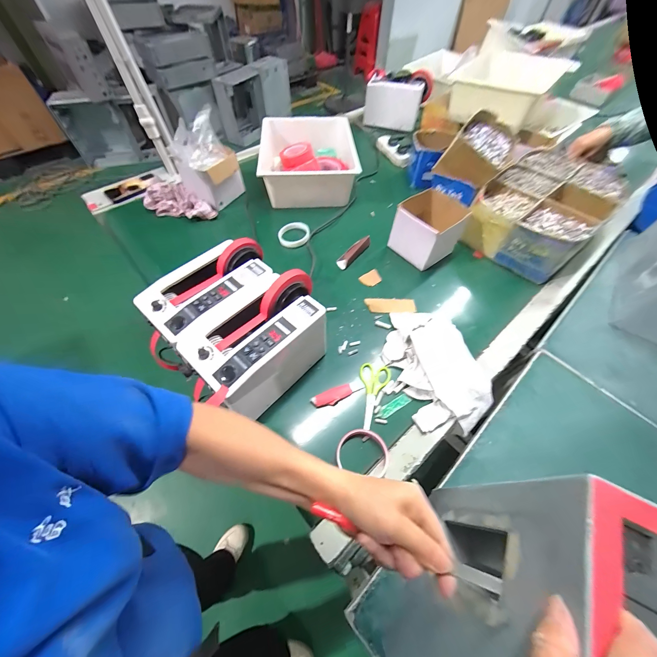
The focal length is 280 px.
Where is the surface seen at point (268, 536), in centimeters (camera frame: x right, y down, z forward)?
(-22.4, 77.1, 102.4)

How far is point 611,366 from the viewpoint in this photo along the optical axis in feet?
1.901

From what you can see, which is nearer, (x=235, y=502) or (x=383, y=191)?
(x=383, y=191)

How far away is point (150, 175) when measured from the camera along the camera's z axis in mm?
890

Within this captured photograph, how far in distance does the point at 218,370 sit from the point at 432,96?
134.2 cm

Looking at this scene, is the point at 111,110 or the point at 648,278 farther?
the point at 111,110

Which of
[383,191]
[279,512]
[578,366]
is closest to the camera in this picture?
[578,366]

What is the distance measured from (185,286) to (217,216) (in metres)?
0.439

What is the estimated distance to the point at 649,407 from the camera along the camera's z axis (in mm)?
534

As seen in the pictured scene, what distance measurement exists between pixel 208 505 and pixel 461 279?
4.129ft

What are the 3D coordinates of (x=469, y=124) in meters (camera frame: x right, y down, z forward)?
(0.364, -0.528, 0.714)

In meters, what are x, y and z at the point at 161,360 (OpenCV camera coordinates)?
(-0.318, 0.060, 0.524)

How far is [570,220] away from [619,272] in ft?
0.700

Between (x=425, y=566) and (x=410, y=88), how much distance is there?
1441 mm

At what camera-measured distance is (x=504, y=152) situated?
715mm

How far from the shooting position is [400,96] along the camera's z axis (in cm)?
110.3

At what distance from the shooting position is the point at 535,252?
2.134 feet

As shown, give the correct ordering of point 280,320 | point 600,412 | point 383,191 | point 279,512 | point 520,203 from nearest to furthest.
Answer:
point 280,320 < point 600,412 < point 520,203 < point 383,191 < point 279,512

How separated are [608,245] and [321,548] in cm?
104.0

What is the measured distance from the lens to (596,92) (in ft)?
4.450

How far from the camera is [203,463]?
0.892 feet

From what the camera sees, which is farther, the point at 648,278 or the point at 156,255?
the point at 156,255

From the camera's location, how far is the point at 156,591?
13.57 inches
